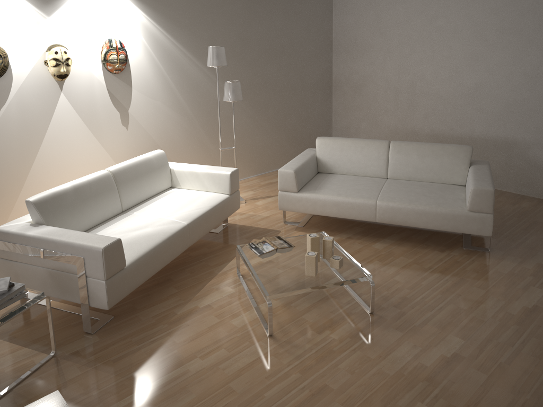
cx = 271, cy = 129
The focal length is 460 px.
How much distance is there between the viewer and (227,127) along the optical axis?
5549mm

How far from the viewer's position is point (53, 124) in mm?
4186

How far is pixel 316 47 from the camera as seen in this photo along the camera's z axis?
6442 millimetres

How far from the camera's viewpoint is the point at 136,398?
7.49 ft

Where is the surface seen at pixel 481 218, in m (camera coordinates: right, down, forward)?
(1.62, 0.69, 3.58)

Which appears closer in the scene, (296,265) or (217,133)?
(296,265)

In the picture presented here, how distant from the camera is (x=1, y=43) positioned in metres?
3.83

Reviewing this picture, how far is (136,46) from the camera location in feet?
15.2

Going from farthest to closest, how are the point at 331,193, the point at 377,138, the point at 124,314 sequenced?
the point at 377,138 > the point at 331,193 > the point at 124,314

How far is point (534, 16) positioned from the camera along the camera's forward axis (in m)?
4.72

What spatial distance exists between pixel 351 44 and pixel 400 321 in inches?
169

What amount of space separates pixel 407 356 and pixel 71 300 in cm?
198

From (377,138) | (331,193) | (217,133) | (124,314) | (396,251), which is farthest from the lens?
(377,138)

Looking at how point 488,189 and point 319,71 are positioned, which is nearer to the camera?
point 488,189

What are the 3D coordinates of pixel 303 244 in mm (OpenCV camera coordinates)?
(230, 837, 3384)

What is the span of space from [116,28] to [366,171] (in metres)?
2.77

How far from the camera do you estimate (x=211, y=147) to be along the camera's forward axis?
5428 millimetres

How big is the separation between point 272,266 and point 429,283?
3.75ft

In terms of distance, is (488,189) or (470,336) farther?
(488,189)

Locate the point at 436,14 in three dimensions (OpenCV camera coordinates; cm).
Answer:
(194, -135, 548)

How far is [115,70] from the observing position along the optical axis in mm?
4470

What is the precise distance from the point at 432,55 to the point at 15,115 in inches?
177

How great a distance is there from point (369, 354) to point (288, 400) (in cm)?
56
